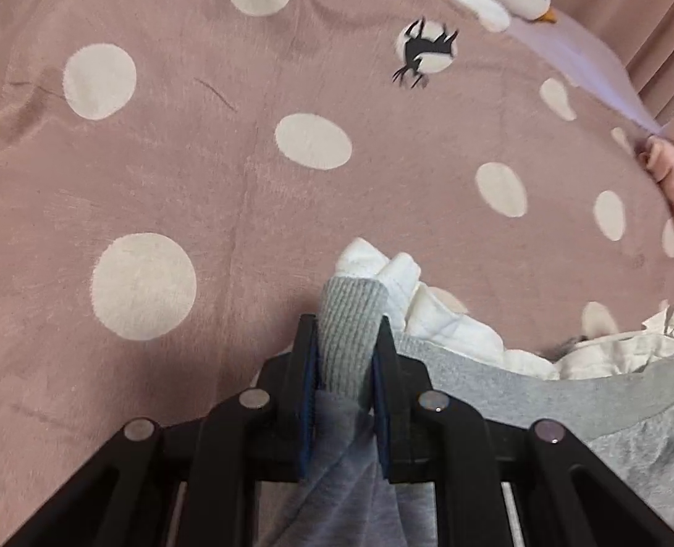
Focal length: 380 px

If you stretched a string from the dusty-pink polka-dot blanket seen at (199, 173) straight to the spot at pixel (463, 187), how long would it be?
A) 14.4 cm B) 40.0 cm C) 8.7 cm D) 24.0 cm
D)
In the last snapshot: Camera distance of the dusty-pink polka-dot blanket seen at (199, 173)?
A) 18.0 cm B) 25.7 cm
B)
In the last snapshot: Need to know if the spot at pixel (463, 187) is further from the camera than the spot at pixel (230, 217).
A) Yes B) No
A)
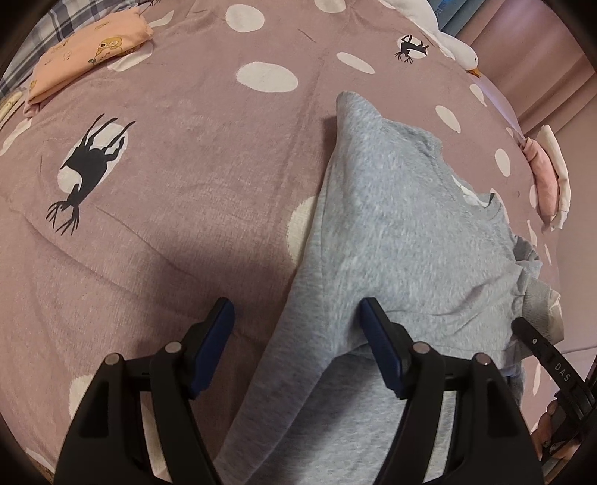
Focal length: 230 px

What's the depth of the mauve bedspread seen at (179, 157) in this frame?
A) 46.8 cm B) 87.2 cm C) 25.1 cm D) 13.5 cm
D)
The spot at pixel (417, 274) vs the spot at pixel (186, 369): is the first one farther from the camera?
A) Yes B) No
A)
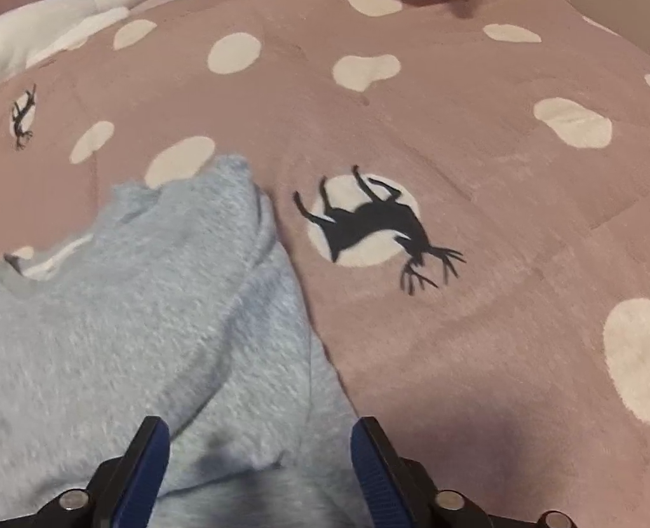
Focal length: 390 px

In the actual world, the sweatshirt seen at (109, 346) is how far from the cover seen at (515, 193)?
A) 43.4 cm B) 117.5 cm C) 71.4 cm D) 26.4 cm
D)
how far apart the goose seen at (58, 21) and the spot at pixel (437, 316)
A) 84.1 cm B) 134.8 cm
A)
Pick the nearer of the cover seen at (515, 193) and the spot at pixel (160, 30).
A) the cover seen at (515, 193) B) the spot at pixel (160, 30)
A)
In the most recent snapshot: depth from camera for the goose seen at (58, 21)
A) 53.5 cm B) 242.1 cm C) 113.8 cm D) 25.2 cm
A)
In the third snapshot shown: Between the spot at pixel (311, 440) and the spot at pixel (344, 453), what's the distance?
1.6 cm
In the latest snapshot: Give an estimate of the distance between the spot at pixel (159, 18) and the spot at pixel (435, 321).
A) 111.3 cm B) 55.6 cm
B)
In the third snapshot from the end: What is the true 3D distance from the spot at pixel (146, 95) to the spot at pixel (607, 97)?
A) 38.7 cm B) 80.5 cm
B)
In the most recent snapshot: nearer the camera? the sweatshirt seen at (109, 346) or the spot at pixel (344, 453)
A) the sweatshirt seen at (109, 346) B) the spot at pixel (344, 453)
B)
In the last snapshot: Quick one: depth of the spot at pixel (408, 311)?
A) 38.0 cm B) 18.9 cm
B)
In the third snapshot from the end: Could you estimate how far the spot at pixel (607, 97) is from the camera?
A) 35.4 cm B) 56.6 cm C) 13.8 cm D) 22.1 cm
B)
